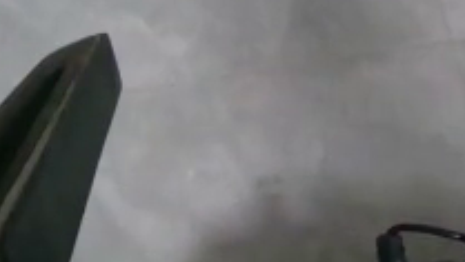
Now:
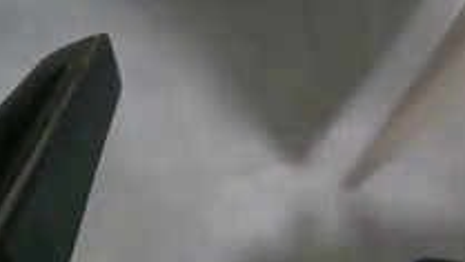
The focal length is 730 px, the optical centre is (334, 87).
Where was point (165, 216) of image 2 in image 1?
[302, 97]
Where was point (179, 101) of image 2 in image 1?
out of view
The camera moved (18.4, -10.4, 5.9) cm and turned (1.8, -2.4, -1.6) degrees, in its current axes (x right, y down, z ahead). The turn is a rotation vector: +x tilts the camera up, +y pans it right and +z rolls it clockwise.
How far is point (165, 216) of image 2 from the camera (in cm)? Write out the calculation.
In image 1: (302, 97)
Lens distortion: small
Corrected for the turn = (302, 97) rotated by (-1.8, 2.4, 1.6) degrees = (332, 119)
Shift in x = 332 - 165 = 167 px
Pixels from centre = 332 - 334 = -2 px
Depth = (focal length * move right - pixels from centre * move ahead) / shift = (730 * 18.4 - (-2) * 5.9) / 167 = (13432 - (-11.8)) / 167 = 13443.8 / 167 = 80.5 cm
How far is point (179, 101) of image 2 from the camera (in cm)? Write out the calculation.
In image 1: out of view, so can't triangulate
Estimated depth ≈ 84.5 cm
